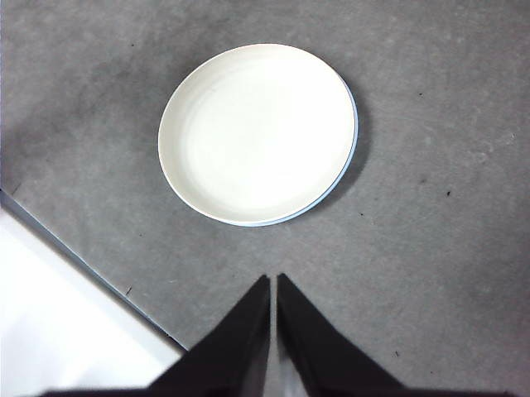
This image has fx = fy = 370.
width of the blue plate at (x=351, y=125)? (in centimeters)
21.2 centimetres, roughly.
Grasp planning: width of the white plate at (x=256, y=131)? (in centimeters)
I'd say 21.2 centimetres.
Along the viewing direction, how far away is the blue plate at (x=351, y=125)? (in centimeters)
The depth is 36.5 centimetres.
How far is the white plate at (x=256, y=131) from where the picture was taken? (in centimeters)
40.7 centimetres or so.
